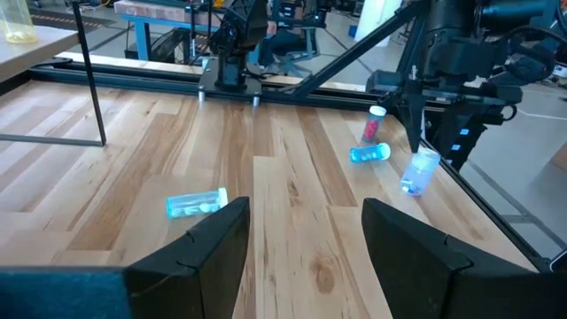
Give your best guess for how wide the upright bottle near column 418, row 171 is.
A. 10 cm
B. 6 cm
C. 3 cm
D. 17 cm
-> C
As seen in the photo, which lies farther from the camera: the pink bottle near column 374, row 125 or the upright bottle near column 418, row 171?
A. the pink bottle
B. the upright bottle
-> A
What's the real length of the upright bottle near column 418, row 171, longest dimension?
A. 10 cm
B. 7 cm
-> B
